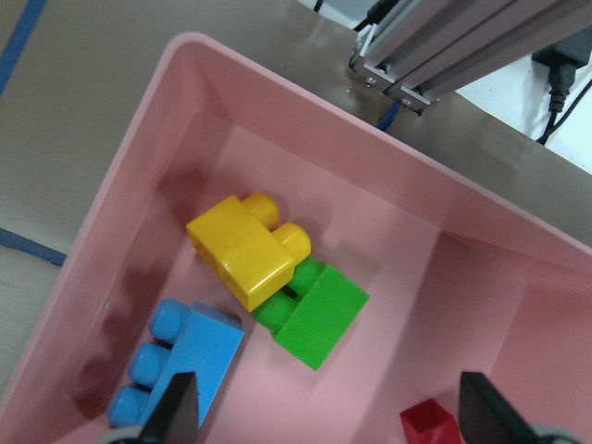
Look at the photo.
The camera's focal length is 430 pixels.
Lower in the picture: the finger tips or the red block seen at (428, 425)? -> The red block seen at (428, 425)
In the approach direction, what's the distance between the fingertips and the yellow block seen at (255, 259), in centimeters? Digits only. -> 11.5
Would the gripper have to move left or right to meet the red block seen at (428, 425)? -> right
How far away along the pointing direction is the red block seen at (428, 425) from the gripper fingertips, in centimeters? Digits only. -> 15.9
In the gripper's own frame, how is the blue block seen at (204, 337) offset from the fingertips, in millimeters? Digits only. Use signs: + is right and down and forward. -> -75, 32, 121
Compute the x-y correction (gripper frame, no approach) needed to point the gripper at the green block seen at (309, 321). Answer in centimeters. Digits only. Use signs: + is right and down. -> -0.6, 2.5
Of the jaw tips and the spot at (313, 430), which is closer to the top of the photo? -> The jaw tips
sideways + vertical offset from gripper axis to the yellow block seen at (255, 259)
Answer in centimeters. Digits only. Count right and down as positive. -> -4.1, -2.2
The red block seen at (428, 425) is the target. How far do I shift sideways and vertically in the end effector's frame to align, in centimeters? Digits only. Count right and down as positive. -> 8.7, 11.7
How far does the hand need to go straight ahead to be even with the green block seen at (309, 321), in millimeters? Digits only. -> 133
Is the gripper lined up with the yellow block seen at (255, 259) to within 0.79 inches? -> No
